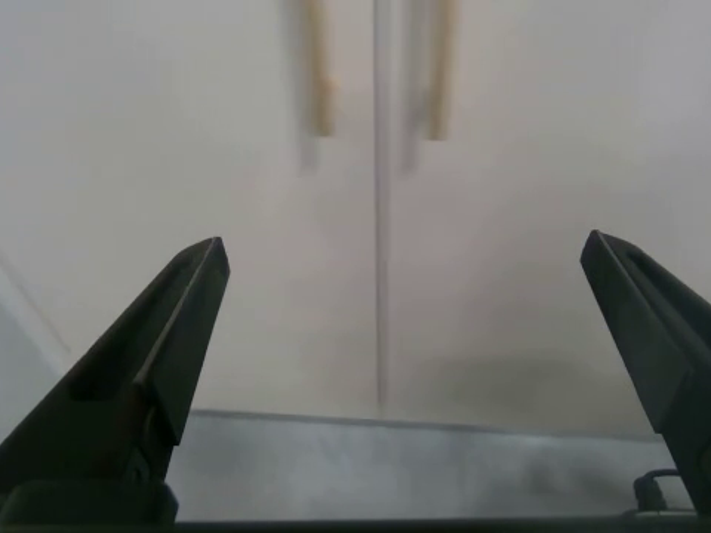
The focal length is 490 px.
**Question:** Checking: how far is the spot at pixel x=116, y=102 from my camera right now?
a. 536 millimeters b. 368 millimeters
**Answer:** b. 368 millimeters

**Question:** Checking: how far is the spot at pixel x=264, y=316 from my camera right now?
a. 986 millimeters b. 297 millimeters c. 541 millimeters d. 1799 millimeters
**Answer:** c. 541 millimeters

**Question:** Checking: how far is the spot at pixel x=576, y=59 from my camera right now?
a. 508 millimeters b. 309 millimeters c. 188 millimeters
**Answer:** b. 309 millimeters

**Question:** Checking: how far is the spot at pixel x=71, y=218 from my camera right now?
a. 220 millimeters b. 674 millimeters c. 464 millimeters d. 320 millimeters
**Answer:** c. 464 millimeters

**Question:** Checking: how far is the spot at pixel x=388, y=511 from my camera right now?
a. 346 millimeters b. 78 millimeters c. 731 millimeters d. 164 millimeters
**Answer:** c. 731 millimeters

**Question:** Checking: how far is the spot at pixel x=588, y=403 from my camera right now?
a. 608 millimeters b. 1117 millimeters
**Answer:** a. 608 millimeters

